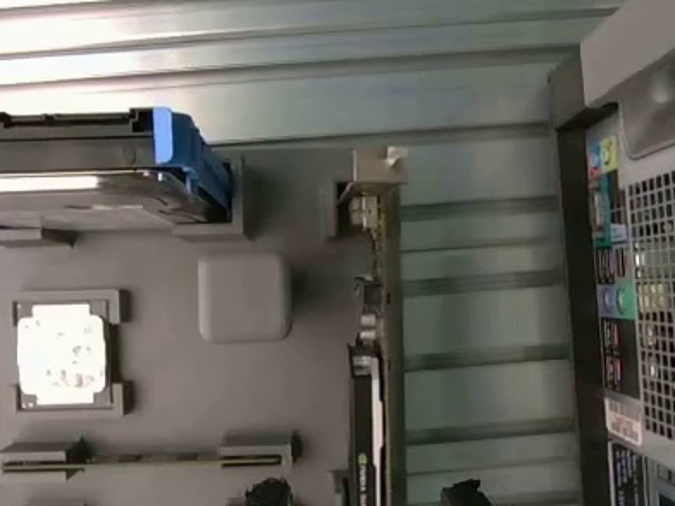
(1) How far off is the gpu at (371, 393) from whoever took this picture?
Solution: 27.4 centimetres
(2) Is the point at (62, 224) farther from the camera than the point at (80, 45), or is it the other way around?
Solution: The point at (80, 45)
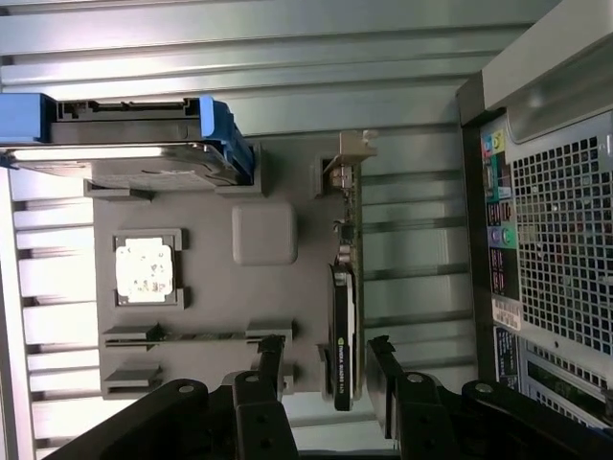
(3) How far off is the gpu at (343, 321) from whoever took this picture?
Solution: 23.3 centimetres
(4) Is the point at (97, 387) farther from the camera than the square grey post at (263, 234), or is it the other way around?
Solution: The point at (97, 387)
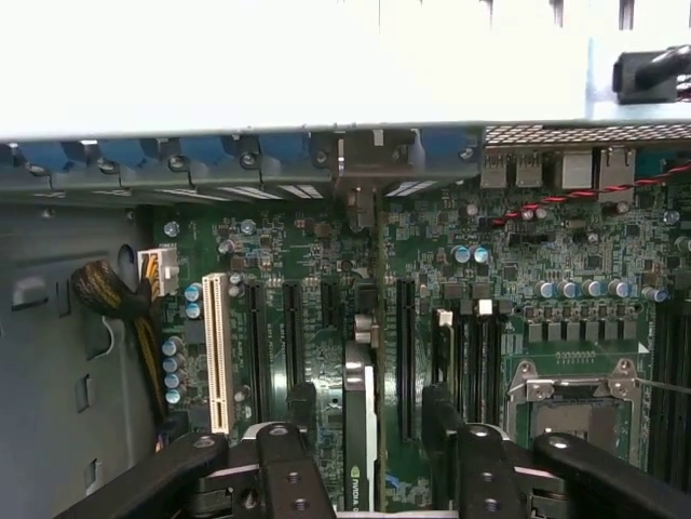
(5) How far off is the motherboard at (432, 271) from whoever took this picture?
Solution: 23.1 centimetres
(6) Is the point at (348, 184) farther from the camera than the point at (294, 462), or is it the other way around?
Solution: The point at (348, 184)
